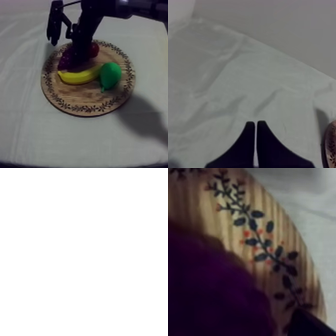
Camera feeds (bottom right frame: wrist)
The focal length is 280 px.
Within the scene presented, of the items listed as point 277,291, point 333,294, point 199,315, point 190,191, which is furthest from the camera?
point 333,294

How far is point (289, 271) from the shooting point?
6.65 inches

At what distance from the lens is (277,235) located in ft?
0.540

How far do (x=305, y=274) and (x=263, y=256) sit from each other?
1.17 inches

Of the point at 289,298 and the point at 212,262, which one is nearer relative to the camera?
the point at 212,262

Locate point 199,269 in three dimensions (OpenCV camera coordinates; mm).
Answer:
(-22, 7, 119)

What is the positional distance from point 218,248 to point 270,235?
31 mm

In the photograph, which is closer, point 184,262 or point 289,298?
point 184,262

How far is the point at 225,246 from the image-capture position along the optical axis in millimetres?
157

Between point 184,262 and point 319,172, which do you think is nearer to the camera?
point 184,262

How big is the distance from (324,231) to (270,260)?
0.046 meters

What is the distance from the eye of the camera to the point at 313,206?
0.179 m

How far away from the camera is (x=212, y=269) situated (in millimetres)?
121

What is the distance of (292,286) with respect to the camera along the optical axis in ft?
0.559

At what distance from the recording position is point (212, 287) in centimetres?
12.0

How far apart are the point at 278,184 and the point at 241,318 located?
0.088m

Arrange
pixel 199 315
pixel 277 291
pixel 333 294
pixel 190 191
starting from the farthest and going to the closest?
pixel 333 294 > pixel 277 291 > pixel 190 191 > pixel 199 315

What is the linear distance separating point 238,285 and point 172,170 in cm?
7.1

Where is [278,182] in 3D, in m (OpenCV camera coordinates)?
(0.017, -0.042, 0.170)

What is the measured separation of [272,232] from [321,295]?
5.3cm

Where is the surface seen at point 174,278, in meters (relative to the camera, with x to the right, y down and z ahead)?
(-0.032, 0.011, 0.115)

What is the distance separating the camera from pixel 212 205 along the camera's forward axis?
0.152 meters

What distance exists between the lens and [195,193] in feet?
0.488
